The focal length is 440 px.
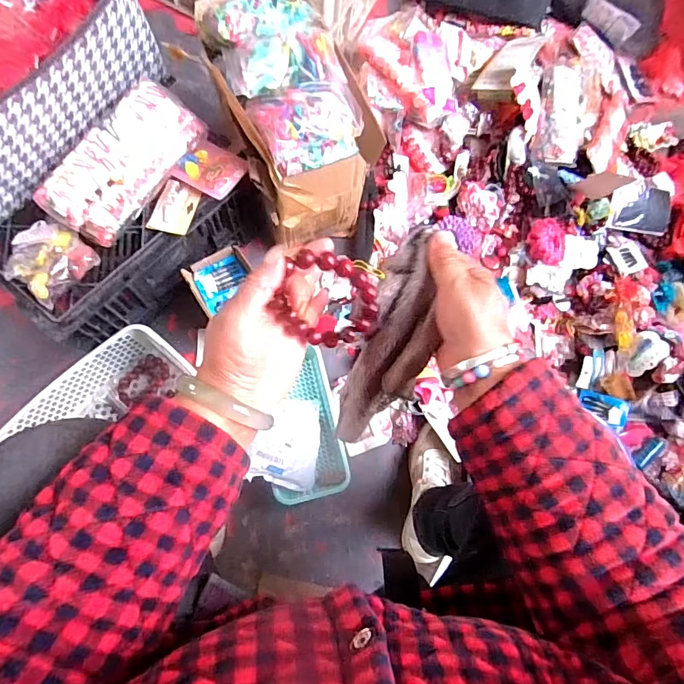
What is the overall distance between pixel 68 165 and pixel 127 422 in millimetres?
470

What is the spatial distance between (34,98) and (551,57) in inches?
42.50

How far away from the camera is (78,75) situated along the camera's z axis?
569 mm

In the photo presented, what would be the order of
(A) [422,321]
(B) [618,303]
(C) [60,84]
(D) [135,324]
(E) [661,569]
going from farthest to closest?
(B) [618,303] > (D) [135,324] > (C) [60,84] > (A) [422,321] > (E) [661,569]

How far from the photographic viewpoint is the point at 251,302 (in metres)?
0.294

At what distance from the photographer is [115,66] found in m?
0.614

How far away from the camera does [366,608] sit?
257mm

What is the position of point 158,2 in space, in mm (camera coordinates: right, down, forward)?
(-384, -710, 982)

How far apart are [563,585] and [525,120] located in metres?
0.904

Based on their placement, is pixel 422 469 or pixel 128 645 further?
pixel 422 469

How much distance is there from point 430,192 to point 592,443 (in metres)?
0.733

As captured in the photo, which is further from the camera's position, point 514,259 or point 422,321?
point 514,259

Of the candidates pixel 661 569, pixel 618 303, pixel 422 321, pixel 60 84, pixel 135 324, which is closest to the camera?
pixel 661 569

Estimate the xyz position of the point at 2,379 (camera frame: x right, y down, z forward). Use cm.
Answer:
(-59.3, 6.8, 79.3)

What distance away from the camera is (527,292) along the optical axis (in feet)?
2.865

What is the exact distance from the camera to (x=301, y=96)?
61.2 cm

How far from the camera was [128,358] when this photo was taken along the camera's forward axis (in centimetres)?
76.7

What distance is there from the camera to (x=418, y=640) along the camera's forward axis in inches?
9.56

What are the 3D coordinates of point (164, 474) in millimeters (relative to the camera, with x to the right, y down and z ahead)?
(-110, 83, 273)

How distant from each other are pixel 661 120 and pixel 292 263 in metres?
1.222

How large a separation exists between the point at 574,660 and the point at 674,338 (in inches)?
30.63

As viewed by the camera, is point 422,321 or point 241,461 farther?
point 422,321

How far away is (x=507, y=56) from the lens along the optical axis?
94.3 centimetres
